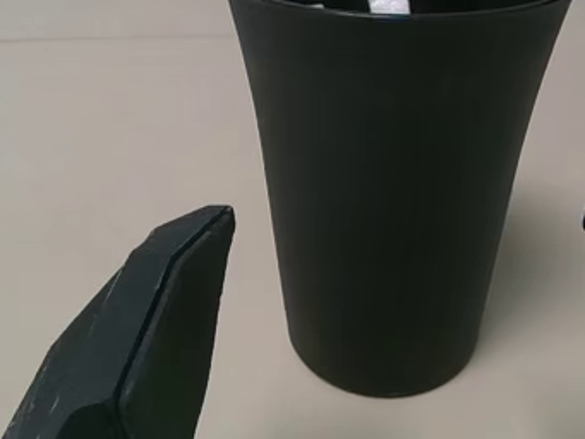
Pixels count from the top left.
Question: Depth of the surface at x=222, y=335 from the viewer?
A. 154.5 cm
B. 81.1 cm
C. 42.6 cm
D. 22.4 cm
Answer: D. 22.4 cm

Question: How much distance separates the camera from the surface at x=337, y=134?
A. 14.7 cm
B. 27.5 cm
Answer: A. 14.7 cm

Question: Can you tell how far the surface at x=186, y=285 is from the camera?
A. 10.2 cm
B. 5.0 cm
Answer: A. 10.2 cm

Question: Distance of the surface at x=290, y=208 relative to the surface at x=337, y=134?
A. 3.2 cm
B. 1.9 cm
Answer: A. 3.2 cm

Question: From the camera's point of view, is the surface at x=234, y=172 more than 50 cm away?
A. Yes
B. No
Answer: B. No

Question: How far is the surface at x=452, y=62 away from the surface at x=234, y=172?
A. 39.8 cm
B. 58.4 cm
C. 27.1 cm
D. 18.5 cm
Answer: D. 18.5 cm

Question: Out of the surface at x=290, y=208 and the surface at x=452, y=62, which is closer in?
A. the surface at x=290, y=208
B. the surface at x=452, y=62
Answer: B. the surface at x=452, y=62

